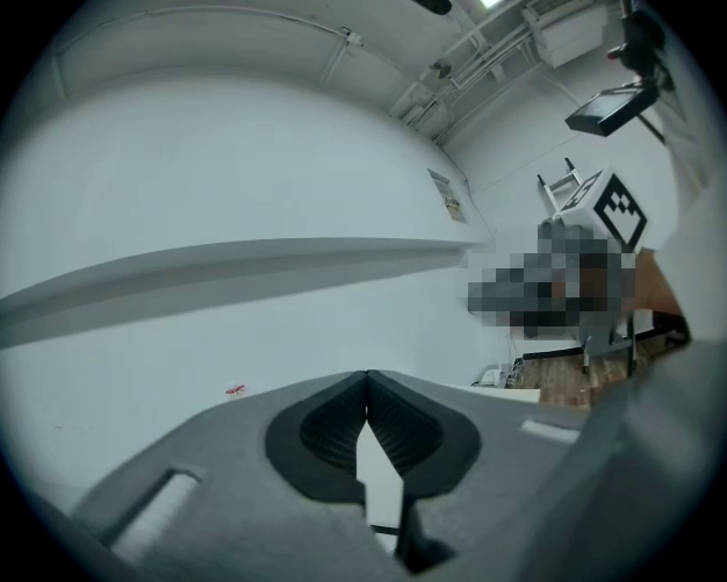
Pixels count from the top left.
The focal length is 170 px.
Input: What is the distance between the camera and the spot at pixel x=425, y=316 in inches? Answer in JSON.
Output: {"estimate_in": 37.5}
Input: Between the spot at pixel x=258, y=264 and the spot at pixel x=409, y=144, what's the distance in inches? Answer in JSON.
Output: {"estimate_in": 59.5}
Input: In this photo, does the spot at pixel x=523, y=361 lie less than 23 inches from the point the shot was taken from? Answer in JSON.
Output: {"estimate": false}
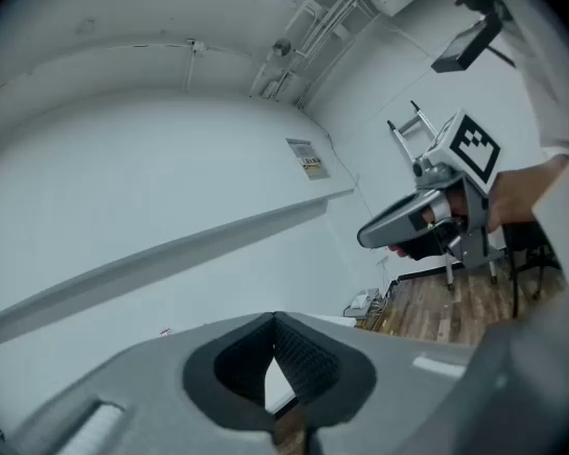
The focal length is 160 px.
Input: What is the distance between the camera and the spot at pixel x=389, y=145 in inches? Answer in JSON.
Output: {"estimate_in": 61.2}
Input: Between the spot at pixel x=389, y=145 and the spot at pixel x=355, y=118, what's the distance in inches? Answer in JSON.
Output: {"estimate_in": 21.8}
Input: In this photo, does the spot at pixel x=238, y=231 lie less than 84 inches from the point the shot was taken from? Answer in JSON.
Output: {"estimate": true}
